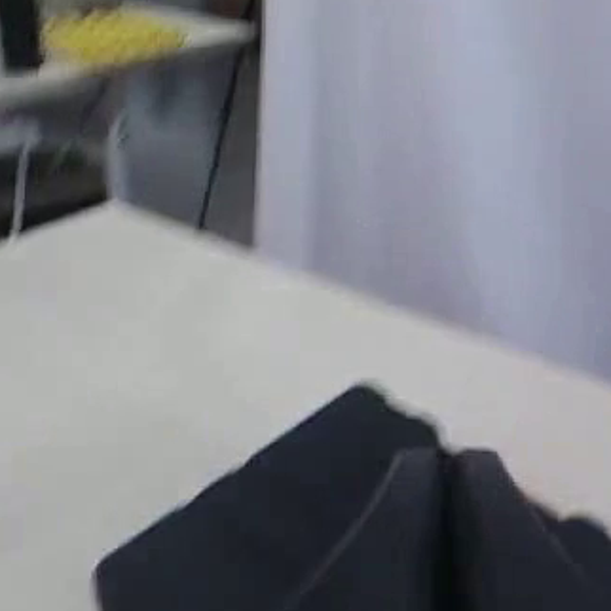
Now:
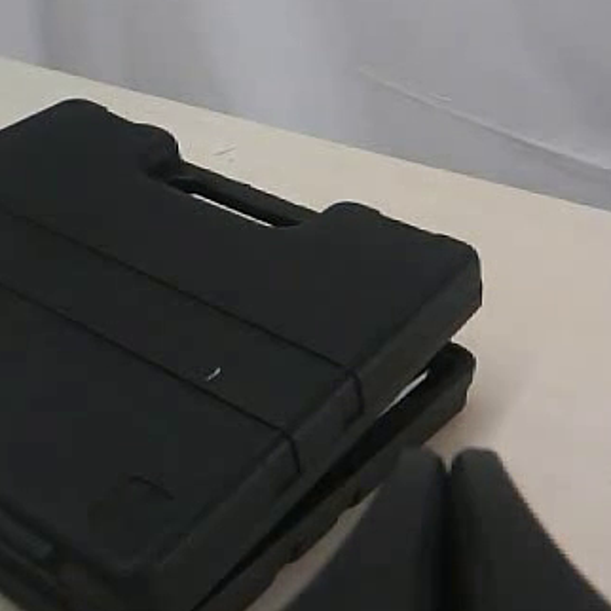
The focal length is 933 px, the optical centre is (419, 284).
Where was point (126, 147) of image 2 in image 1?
[402, 437]
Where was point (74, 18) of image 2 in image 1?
[337, 218]
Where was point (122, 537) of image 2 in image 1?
out of view
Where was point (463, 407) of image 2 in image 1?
out of view
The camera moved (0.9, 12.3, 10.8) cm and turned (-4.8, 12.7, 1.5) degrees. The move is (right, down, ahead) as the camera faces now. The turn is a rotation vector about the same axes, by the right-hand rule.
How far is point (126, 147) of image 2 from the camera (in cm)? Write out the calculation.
In image 1: (402, 437)
Lens distortion: small
Without the rotation = (402, 437) rotated by (4.8, -12.7, -1.5) degrees = (195, 364)
Parallax in y = 364 - 147 = 217 px
Pixels from centre = 364 - 284 = 80 px
Depth = (focal length * move down - pixels from centre * move ahead) / parallax = (933 * 12.3 - 80 * 10.8) / 217 = (11475.9 - 864) / 217 = 10611.9 / 217 = 48.9 cm
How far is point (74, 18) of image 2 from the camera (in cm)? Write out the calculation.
In image 1: (337, 218)
Lens distortion: small
Without the rotation = (337, 218) rotated by (4.8, -12.7, -1.5) degrees = (116, 139)
Parallax in y = 139 - 18 = 121 px
Pixels from centre = 139 - 284 = -145 px
Depth = (focal length * move down - pixels from centre * move ahead) / parallax = (933 * 12.3 - (-145) * 10.8) / 121 = (11475.9 - (-1566)) / 121 = 13041.9 / 121 = 107.8 cm
